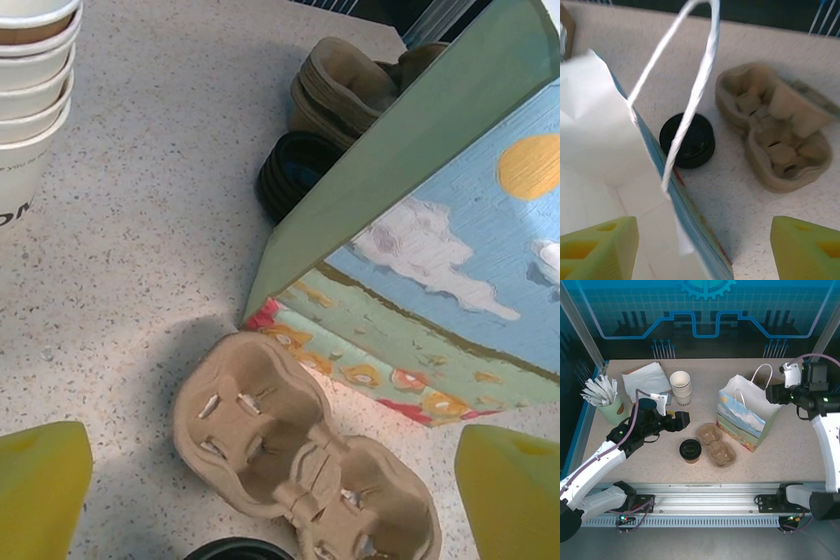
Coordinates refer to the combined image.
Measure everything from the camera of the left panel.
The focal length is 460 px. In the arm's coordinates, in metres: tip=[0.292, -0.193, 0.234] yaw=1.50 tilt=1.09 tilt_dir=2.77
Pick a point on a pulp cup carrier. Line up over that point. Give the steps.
Pulp cup carrier: pixel (301, 449)
Where the gripper would land: (81, 508)
Offset right in the picture: about 0.127 m
Offset up in the picture: about 0.040 m
Picture right, in the arm's axes = (cos(yaw), sin(yaw)) = (cos(1.50), sin(1.50)) = (0.071, 0.997)
Picture up, in the arm's axes = (-sin(yaw), cos(yaw)) = (-0.997, 0.071)
Move = offset right * picture right + offset up * picture up = 0.127 * (0.071, 0.997) + 0.040 * (-0.997, 0.071) = (-0.031, 0.129) m
Target = tip + move = (0.292, -0.193) + (-0.031, 0.129) = (0.261, -0.064) m
Distance to move = sqrt((-0.031)^2 + 0.129^2) = 0.133 m
Already lined up (within 0.02 m)? 0.133 >= 0.02, so no
